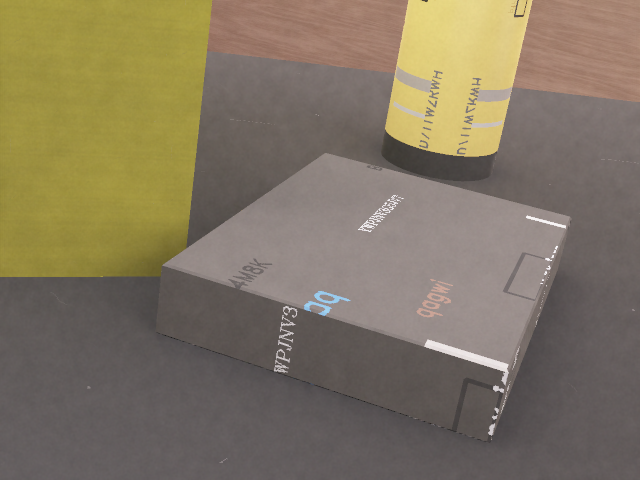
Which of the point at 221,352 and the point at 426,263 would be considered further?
the point at 426,263

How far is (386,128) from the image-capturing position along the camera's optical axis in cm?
56.9

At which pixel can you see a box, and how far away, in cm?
(373, 290), 33.7 cm

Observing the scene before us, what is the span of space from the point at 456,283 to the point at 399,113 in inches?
8.58

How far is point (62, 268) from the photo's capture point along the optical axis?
37.0cm

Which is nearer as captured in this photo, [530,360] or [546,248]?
[530,360]

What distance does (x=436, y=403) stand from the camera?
311 millimetres

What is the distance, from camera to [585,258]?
18.55 inches

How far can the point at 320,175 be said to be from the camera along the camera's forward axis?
0.440 meters

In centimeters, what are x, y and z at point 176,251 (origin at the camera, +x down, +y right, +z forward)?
(0.5, -5.6, 38.2)

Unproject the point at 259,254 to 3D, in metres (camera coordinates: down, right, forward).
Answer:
(0.005, -0.022, 0.350)

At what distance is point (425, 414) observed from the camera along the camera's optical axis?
314 mm

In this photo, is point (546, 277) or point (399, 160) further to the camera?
point (399, 160)

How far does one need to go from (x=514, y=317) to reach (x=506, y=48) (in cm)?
23.6

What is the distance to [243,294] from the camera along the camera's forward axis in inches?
12.76

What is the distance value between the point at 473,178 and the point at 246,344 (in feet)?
0.859

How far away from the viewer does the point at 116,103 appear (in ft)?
1.148

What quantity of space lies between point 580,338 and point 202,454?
0.177 metres
